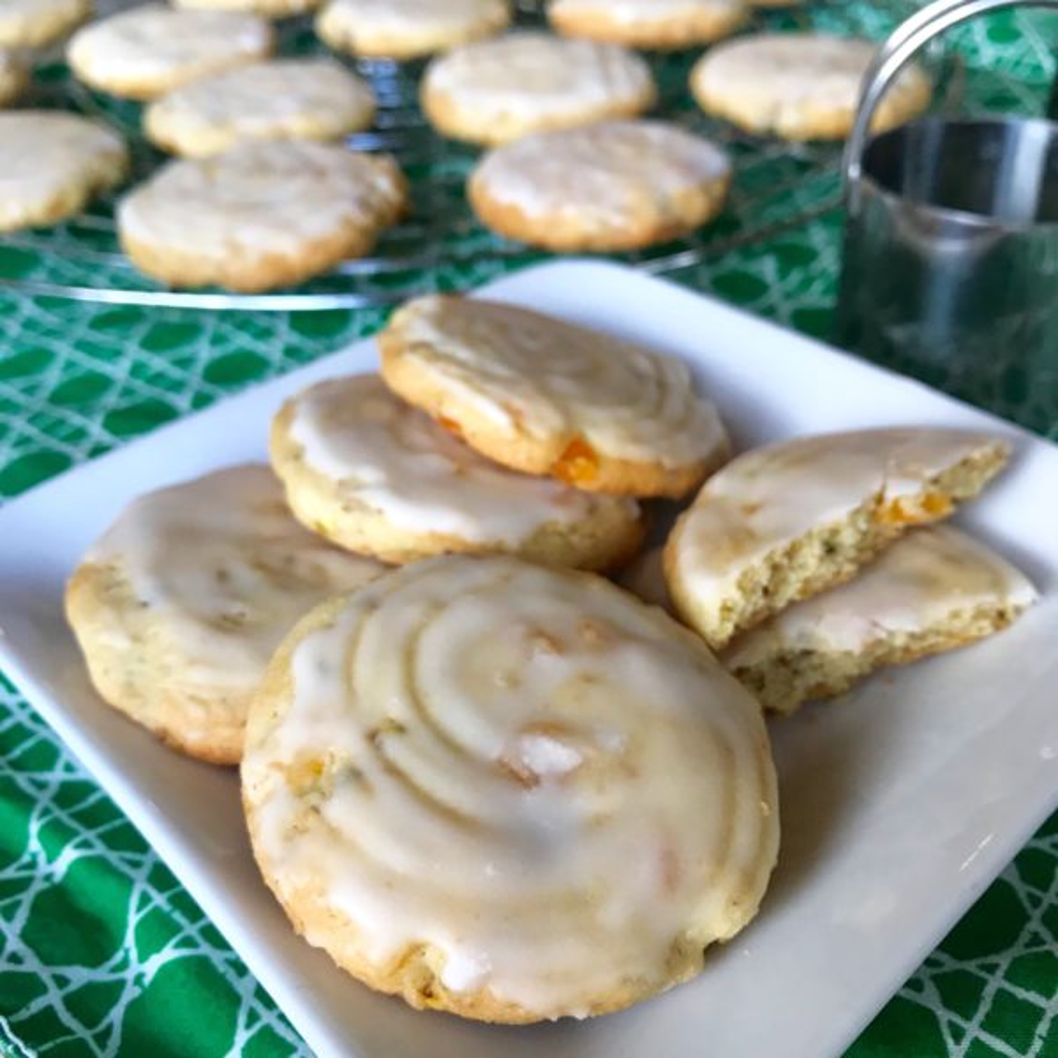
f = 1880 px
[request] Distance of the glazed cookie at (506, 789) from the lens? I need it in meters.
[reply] Estimated at 0.219 m.
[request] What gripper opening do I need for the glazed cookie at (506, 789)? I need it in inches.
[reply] 2.5 in wide.
